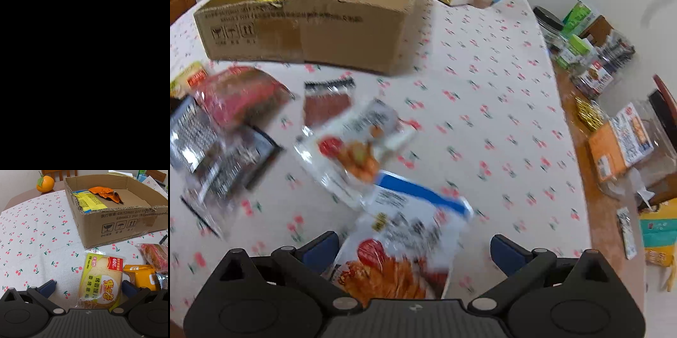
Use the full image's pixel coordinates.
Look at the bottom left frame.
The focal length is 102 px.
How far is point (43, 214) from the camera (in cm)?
24.8
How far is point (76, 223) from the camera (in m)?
0.189
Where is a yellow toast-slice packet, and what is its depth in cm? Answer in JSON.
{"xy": [100, 281], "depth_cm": 13.3}
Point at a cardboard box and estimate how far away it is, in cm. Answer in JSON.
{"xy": [125, 220], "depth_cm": 14.7}
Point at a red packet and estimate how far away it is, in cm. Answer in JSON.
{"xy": [160, 258], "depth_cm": 12.5}
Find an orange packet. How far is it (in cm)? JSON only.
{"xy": [103, 191], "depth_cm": 25.8}
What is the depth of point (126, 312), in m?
0.057
